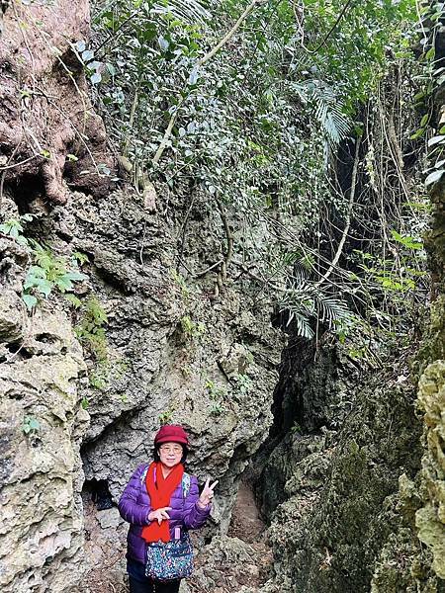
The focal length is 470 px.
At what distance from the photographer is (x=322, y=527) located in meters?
3.18

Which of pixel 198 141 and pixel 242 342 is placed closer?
pixel 198 141

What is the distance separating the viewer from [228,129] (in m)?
4.40

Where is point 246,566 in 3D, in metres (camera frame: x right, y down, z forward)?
(0.21, 2.39, 4.16)

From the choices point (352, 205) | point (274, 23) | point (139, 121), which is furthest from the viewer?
point (352, 205)

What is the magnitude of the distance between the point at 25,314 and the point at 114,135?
2.07 m

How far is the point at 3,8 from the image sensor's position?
86.0 inches

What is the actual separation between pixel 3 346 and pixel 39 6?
79.3 inches

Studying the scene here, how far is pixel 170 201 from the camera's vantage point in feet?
14.9

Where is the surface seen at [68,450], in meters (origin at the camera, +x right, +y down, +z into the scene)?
(-0.73, 0.73, 2.24)

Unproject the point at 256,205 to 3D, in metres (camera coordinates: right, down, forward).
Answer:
(0.37, -0.99, 5.07)

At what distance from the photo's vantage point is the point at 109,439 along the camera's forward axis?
3635 millimetres

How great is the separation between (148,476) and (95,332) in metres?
1.06

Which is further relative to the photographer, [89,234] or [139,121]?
[139,121]

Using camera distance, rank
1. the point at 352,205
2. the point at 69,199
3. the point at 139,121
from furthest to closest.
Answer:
1. the point at 352,205
2. the point at 139,121
3. the point at 69,199

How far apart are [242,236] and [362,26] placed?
8.72 feet

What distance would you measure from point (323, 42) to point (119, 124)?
254 centimetres

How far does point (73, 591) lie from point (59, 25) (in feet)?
10.3

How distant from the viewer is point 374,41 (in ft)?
17.2

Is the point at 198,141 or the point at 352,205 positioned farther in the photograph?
the point at 352,205

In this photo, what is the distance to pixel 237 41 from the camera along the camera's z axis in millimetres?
4934

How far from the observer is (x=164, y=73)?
376cm

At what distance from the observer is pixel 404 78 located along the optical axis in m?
6.32
